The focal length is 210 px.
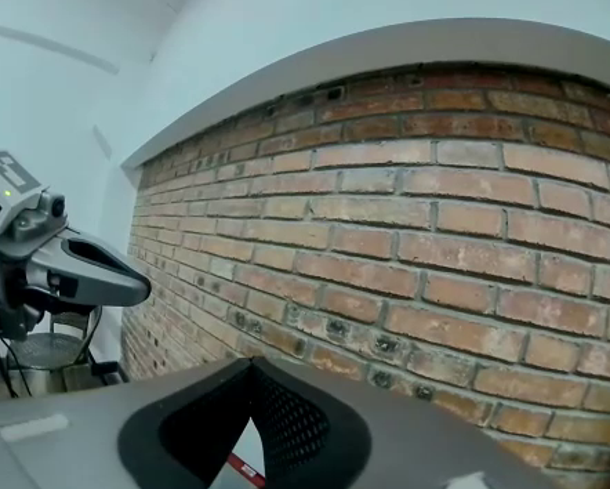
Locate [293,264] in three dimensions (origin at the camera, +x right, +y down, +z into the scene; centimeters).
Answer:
(-2.5, 4.3, 45.3)

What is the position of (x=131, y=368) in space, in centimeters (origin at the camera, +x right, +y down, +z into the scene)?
(-99.6, 74.9, 83.5)

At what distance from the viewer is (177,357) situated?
24.10 inches

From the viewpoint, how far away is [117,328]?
961 millimetres

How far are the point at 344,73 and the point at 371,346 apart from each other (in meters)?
0.541

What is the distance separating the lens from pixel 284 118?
52.0cm

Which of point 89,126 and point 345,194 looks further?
point 89,126

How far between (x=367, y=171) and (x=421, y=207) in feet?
0.397

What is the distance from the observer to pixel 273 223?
0.490m

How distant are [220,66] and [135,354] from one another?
138.0 cm

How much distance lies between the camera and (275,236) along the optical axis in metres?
0.484

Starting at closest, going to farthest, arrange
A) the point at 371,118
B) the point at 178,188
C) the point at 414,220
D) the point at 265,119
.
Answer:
the point at 414,220 < the point at 371,118 < the point at 265,119 < the point at 178,188

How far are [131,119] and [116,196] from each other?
0.545 metres

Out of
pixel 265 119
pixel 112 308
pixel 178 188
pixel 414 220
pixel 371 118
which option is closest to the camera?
pixel 414 220

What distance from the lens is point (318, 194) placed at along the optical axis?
0.452 metres

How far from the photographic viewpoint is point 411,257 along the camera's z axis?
349 mm

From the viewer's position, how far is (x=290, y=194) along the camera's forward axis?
0.484 m

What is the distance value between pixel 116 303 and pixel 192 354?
1.947 feet

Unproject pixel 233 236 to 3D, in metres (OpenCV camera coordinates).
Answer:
(-0.194, -0.023, 0.549)

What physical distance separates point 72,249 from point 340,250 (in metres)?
0.403

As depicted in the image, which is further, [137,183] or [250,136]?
[137,183]

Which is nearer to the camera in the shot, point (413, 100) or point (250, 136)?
point (413, 100)

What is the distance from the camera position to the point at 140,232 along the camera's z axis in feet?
3.008
